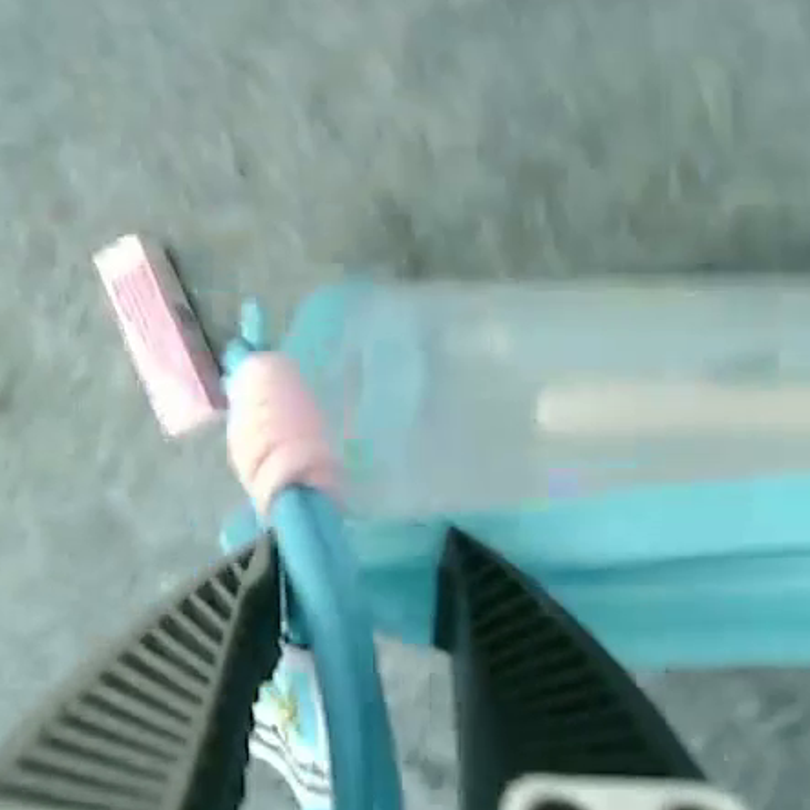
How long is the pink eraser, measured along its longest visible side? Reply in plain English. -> I make the pink eraser about 5.3 centimetres.
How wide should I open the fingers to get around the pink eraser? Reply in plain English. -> Around 2.0 centimetres, I'd say.
